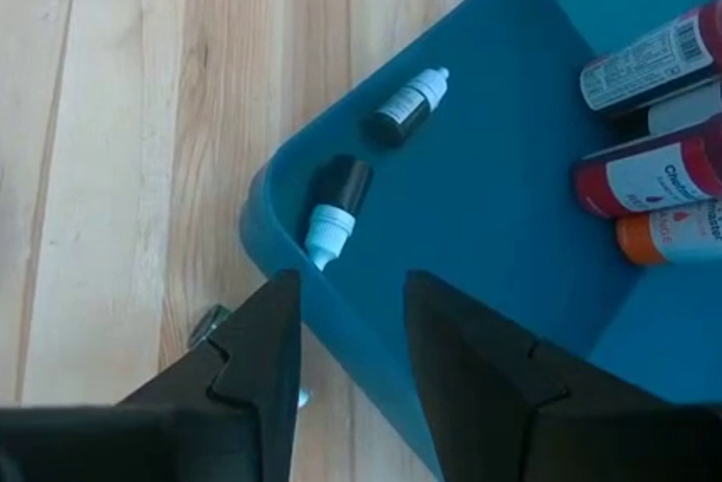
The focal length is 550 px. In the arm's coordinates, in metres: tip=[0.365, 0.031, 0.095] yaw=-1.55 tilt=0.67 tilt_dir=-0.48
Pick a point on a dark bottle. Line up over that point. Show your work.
Dark bottle: at (402, 115)
Where the gripper would land: (225, 302)
Offset right in the picture ≈ 0.069 m
Offset up in the picture ≈ 0.079 m
Picture right, in the arm's axes = (cos(yaw), sin(yaw)) = (cos(-1.55), sin(-1.55)) = (0.021, -1.000)
Picture up, in the arm's axes = (-sin(yaw), cos(yaw)) = (1.000, 0.021)
Move = offset right × picture right + offset up × picture up = 0.069 × (0.021, -1.000) + 0.079 × (1.000, 0.021) = (0.080, -0.067) m
New position = tip + move = (0.365, 0.031) + (0.080, -0.067) = (0.445, -0.036) m
Distance to move = √(0.080² + (-0.067)²) = 0.104 m
Lined up to begin with (within 0.02 m)? 0.104 ≥ 0.02, so no
